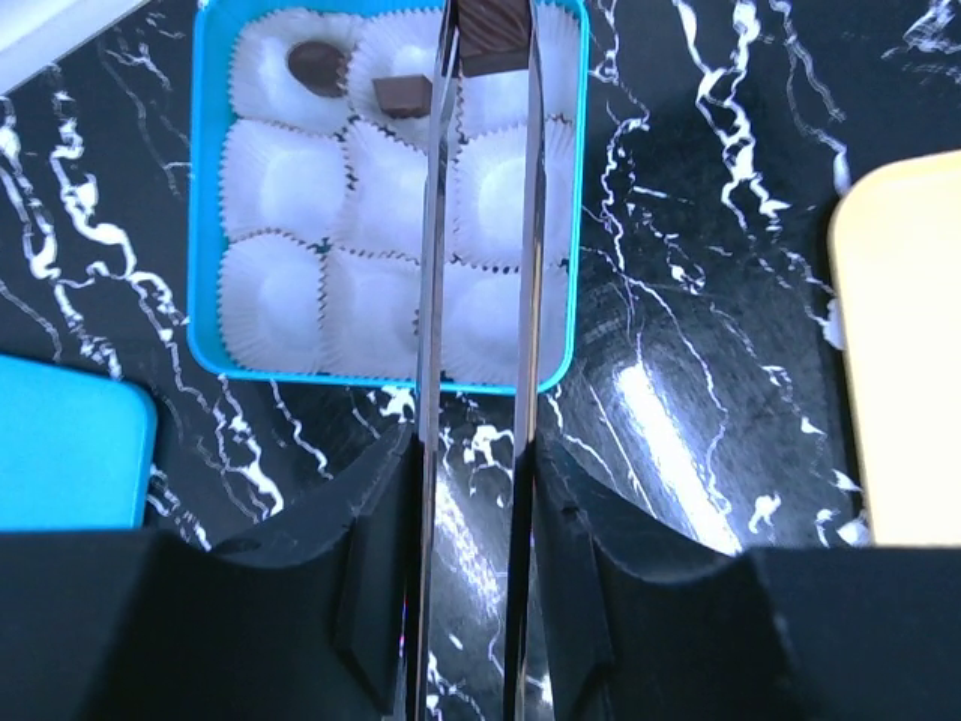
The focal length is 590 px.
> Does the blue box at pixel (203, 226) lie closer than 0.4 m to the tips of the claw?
yes
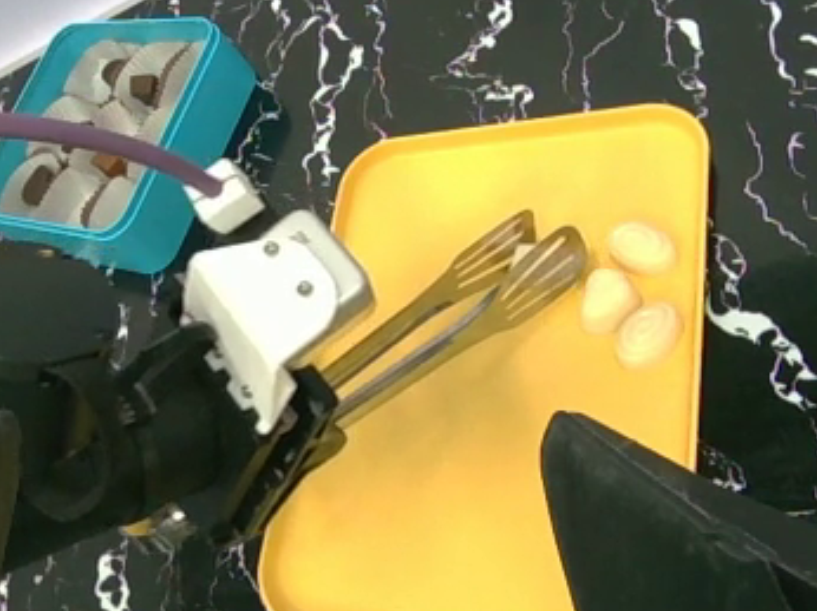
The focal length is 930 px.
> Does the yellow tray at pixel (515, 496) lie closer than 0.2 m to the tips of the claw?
no
